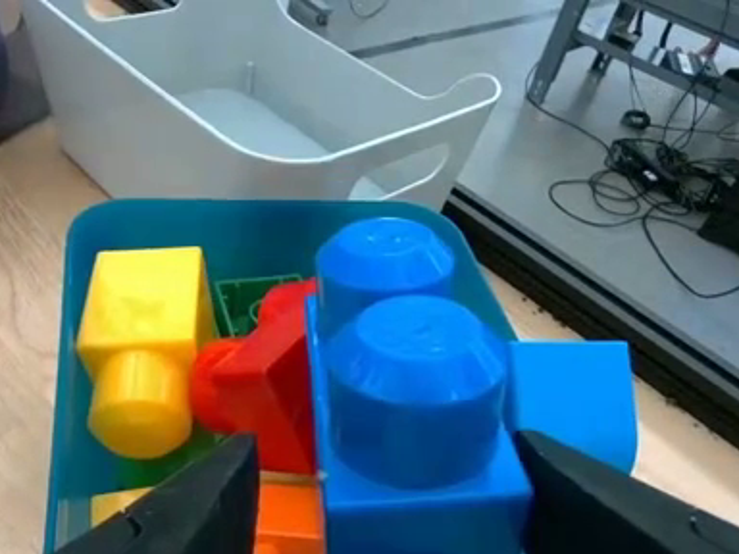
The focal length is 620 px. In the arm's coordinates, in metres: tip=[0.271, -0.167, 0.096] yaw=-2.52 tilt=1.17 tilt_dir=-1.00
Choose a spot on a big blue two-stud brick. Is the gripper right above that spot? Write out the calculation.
Big blue two-stud brick: at (407, 453)
Where the gripper would land: (382, 455)
Gap right in the picture ~ -0.001 m
Gap up in the picture ~ -0.013 m
Picture right, in the arm's axes = (cos(yaw), sin(yaw)) = (cos(-2.52), sin(-2.52)) = (-0.813, -0.582)
Picture up, in the arm's axes = (-sin(yaw), cos(yaw)) = (0.582, -0.813)
Move = gap right * picture right + gap up * picture up = -0.001 * (-0.813, -0.582) + (-0.013) * (0.582, -0.813) = (-0.007, 0.011) m
Goal = tip + move = (0.271, -0.167) + (-0.007, 0.011) = (0.264, -0.156) m
Distance to move = sqrt((-0.007)**2 + 0.011**2) = 0.013 m
Lined up (within 0.02 m)? 0.013 < 0.02, so yes
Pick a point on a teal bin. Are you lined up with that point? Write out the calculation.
Teal bin: at (64, 504)
Where the gripper would land: (382, 455)
Gap right in the picture ~ -0.063 m
Gap up in the picture ~ 0.010 m, ignoring height (the point only appears below the landing spot because of the viewpoint)
Picture right, in the arm's axes = (cos(yaw), sin(yaw)) = (cos(-2.52), sin(-2.52)) = (-0.813, -0.582)
Picture up, in the arm's axes = (-sin(yaw), cos(yaw)) = (0.582, -0.813)
Move = gap right * picture right + gap up * picture up = -0.063 * (-0.813, -0.582) + 0.010 * (0.582, -0.813) = (0.057, 0.029) m
Goal = tip + move = (0.271, -0.167) + (0.057, 0.029) = (0.328, -0.138) m
Distance to move = sqrt(0.057**2 + 0.029**2) = 0.064 m
Lined up (within 0.02 m)? 0.064 >= 0.02, so no
